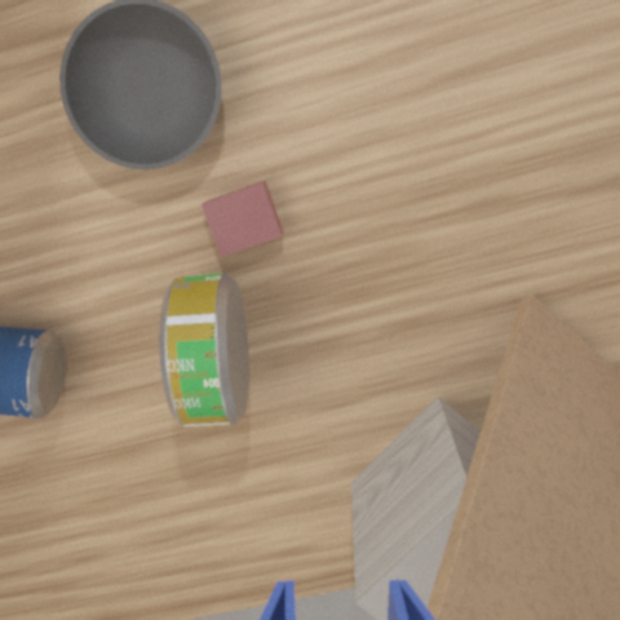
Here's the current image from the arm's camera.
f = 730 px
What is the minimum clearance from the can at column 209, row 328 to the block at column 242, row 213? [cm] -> 1.1
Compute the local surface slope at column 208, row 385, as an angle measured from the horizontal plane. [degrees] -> 7
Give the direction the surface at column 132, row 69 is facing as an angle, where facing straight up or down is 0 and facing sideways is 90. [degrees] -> 0
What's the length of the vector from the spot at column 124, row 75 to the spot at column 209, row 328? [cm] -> 15.6
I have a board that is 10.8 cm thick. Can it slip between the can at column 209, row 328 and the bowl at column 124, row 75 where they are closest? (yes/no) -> no
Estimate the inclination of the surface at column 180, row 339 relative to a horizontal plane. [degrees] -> 26
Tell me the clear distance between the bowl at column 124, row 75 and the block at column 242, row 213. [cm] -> 2.8
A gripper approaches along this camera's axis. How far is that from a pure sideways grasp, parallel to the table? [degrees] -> 74
